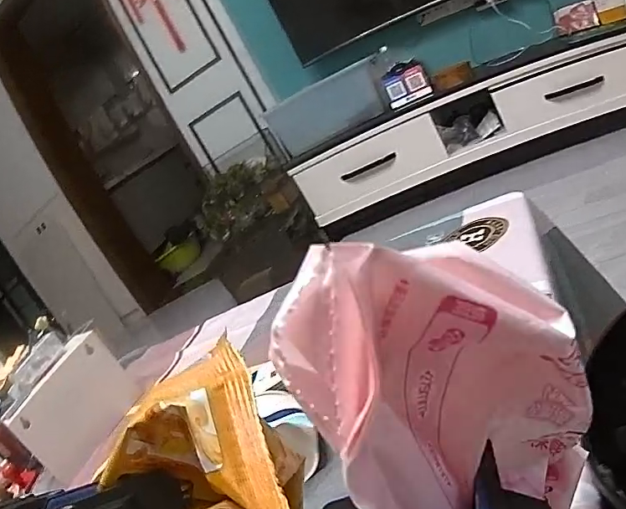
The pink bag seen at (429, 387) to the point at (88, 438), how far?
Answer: 0.7 m.
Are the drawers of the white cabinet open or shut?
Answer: Shut
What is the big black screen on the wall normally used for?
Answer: Watching shows and videos
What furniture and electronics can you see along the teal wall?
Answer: A TV and a white cabinet with a black top
